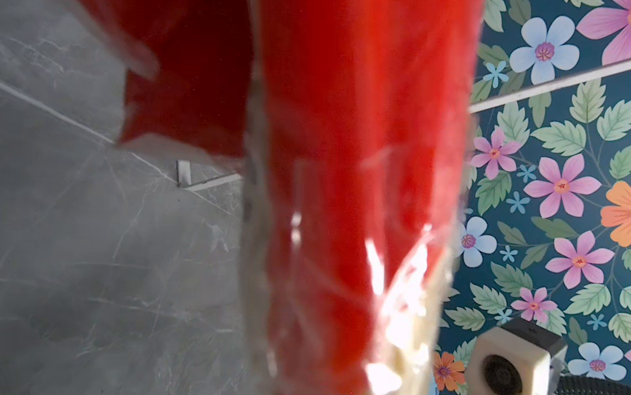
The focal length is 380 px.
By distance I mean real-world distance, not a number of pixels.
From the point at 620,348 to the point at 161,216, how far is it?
728mm

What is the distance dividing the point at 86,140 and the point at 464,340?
26.42 inches

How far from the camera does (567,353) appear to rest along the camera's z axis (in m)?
0.623

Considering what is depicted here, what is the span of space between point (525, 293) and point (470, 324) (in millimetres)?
115

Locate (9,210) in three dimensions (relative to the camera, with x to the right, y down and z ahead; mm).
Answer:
(-153, 6, 213)

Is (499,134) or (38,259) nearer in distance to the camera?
(38,259)

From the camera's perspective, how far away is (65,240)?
23.4 cm

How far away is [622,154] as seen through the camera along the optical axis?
50.6 cm

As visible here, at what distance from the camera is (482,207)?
60.8 cm

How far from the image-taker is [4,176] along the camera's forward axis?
0.704 ft

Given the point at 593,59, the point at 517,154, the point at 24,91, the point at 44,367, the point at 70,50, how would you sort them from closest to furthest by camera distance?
the point at 44,367, the point at 24,91, the point at 70,50, the point at 593,59, the point at 517,154

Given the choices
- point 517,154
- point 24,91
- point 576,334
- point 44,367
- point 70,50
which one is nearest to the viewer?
point 44,367

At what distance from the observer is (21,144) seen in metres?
0.224

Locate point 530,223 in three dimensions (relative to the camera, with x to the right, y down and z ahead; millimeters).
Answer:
(353, 40, 586)

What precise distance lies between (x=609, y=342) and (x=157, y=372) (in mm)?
695

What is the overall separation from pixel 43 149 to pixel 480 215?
1.887 ft

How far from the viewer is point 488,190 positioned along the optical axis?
1.959ft

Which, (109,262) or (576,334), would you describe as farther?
(576,334)

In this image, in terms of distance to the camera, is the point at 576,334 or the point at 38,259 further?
the point at 576,334

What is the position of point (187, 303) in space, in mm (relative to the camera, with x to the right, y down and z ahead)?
(-94, 74, 301)

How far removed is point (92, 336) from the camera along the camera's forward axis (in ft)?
0.771

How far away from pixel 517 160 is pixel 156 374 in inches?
21.37

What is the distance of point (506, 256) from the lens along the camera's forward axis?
0.616 meters
